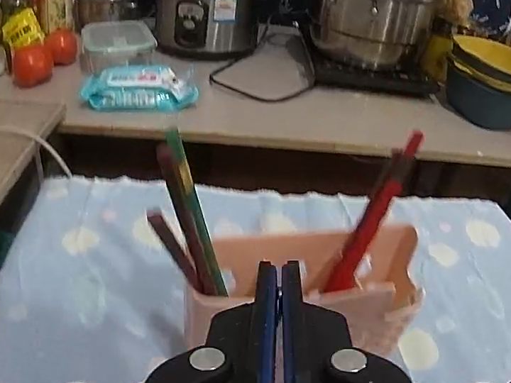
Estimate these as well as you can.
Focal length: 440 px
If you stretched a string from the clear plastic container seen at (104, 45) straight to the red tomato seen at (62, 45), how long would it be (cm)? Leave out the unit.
12.2
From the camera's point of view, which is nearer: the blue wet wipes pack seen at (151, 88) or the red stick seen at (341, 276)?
red stick
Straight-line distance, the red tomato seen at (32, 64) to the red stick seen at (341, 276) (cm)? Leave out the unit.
70.5
